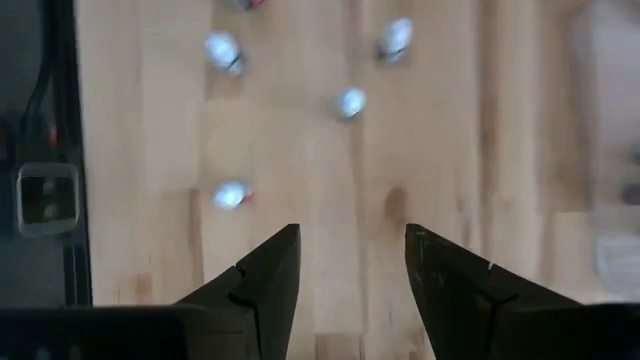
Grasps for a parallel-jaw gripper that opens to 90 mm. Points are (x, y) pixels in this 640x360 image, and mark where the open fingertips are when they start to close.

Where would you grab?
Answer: [[374, 32], [407, 66]]

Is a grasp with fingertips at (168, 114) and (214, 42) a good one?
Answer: No

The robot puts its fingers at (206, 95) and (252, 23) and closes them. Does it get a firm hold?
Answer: Yes

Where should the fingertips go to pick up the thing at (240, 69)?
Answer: [[214, 79], [250, 43]]

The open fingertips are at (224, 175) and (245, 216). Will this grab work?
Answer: Yes

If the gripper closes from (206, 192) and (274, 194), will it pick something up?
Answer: Yes

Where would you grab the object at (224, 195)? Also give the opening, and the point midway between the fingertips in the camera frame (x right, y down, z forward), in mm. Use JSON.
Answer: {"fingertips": [[234, 169], [245, 216]], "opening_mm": 36, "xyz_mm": [-64, 9, 245]}

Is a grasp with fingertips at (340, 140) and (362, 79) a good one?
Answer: Yes

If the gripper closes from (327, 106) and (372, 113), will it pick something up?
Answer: Yes

